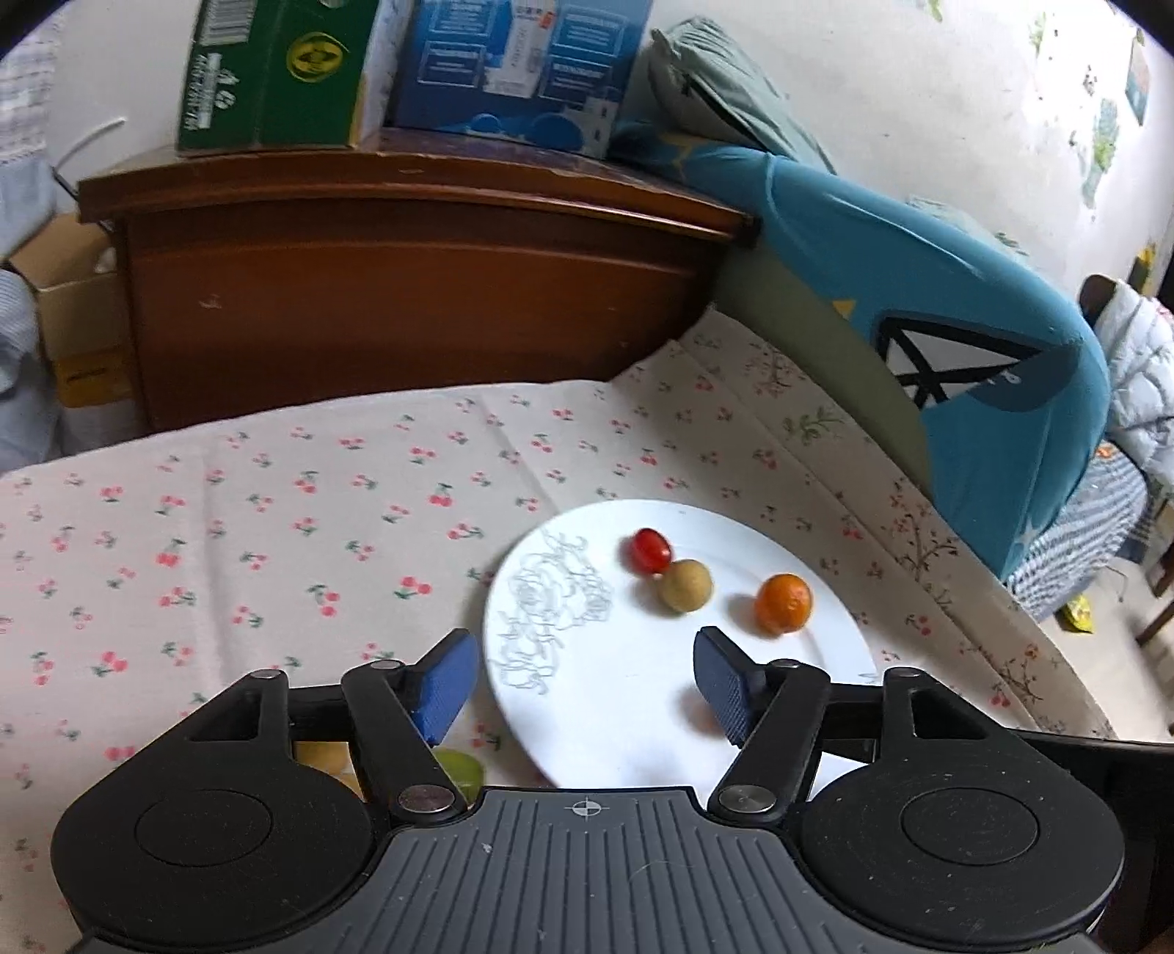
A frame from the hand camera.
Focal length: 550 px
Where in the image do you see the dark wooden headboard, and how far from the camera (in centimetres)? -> (411, 294), 33.7cm
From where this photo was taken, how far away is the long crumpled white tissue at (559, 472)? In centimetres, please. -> Not in frame.
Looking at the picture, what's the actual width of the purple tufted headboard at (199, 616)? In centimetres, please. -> Can't see any purple tufted headboard.
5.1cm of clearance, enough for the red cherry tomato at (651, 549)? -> Yes.
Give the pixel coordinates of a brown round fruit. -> (687, 585)
